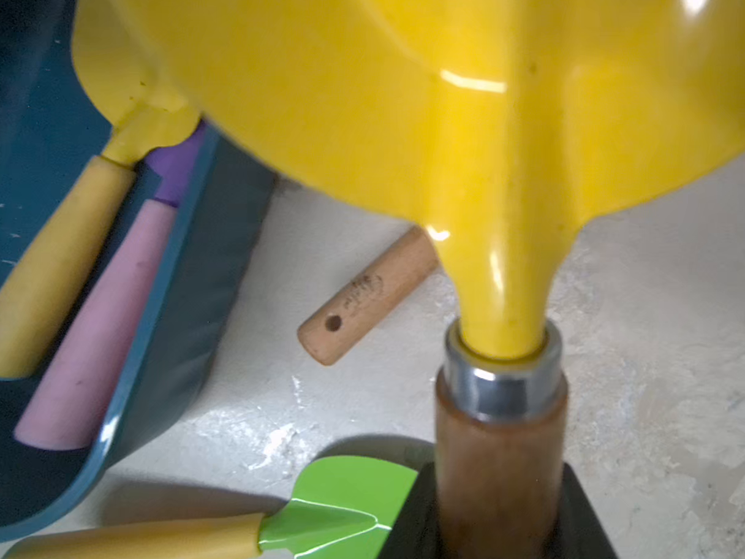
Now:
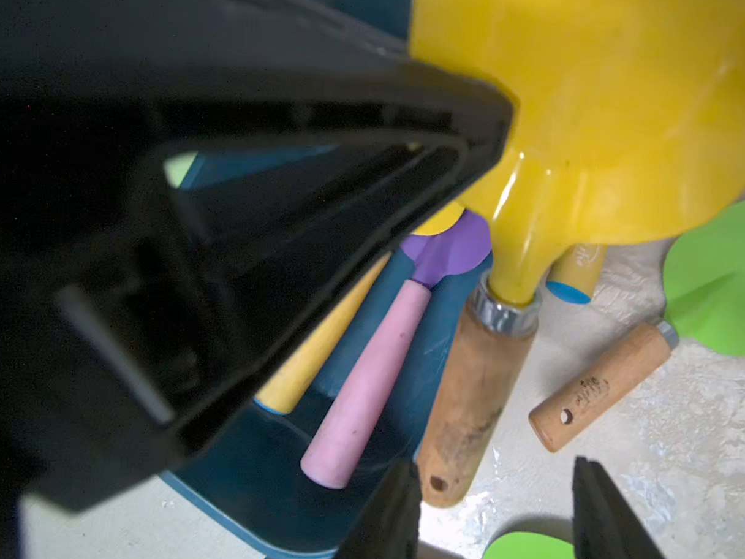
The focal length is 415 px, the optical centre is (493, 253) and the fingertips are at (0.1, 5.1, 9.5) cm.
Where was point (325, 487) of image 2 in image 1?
[46, 450]
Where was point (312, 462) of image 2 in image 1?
[25, 425]
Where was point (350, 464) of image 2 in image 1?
[80, 419]
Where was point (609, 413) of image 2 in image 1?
[403, 315]
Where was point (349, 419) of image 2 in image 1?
[72, 369]
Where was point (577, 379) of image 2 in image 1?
[352, 280]
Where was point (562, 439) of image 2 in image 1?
[333, 349]
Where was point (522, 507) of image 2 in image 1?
[333, 431]
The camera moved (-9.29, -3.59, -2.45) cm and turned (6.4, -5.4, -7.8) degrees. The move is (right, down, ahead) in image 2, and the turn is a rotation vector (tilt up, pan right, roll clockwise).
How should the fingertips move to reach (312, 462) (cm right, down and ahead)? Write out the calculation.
Match in image 1: (25, 425)
Lens distortion: small
Corrected for the turn = (25, 425) rotated by (-6.4, 5.4, 7.8) degrees = (68, 401)
Parallax in x = 68 − 312 = -244 px
Pixels from centre = 68 − 493 = -425 px
Depth = (focal length × move right − pixels from centre × move ahead) / parallax = (415 × (-9.29) − (-425) × (-2.45)) / (-244) = (-3855.35 − 1041.25) / (-244) = -4896.6 / (-244) = 20.1 cm
Right of the camera ≈ -8.8 cm
Down from the camera ≈ 9.4 cm
Offset = (right, down, depth) − fingertips = (-8.8, 9.4, 20.1) − (0.1, 5.1, 9.5) = (-8.9, 4.3, 10.6) cm
Would the fingertips close on that exact spot? no
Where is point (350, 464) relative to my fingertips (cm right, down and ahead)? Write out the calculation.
Match in image 1: (80, 419)
Lens distortion: small
Corrected for the turn = (80, 419) rotated by (-6.4, 5.4, 7.8) degrees = (116, 404)
Parallax in x = 116 − 350 = -234 px
Pixels from centre = 116 − 493 = -377 px
Depth = (focal length × move right − pixels from centre × move ahead) / parallax = (415 × (-9.29) − (-377) × (-2.45)) / (-234) = (-3855.35 − 923.65) / (-234) = -4779 / (-234) = 20.4 cm
Right of the camera ≈ -7.1 cm
Down from the camera ≈ 9.7 cm
Offset = (right, down, depth) − fingertips = (-7.1, 9.7, 20.4) − (0.1, 5.1, 9.5) = (-7.2, 4.6, 10.9) cm
Would the fingertips close on that exact spot? no
